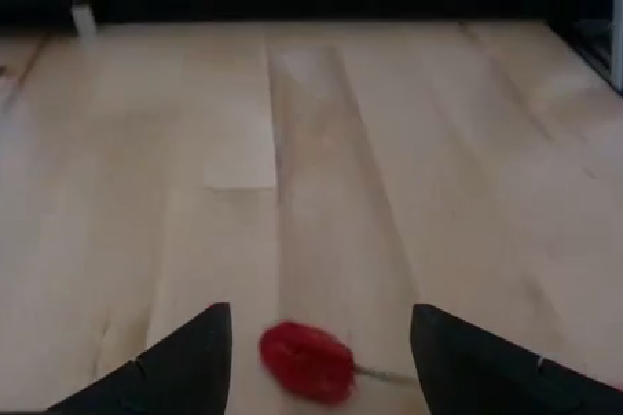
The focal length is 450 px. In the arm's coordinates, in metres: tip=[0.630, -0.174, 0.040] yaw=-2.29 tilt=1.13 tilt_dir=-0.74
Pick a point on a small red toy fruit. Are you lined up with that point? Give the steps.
Small red toy fruit: pixel (307, 363)
Going straight down, the gripper lands at: (311, 393)
Offset right in the image: about -0.001 m
Offset up in the image: about 0.009 m
Image right, in the arm's axes = (cos(yaw), sin(yaw)) = (cos(-2.29), sin(-2.29)) = (-0.659, -0.752)
Image up, in the arm's axes = (-sin(yaw), cos(yaw)) = (0.752, -0.659)
Move = offset right * image right + offset up * image up = -0.001 * (-0.659, -0.752) + 0.009 * (0.752, -0.659) = (0.007, -0.005) m
Target = tip + move = (0.630, -0.174) + (0.007, -0.005) = (0.637, -0.179) m
Distance to move = sqrt(0.007^2 + (-0.005)^2) = 0.009 m
Lined up (within 0.02 m)? 0.009 < 0.02, so yes
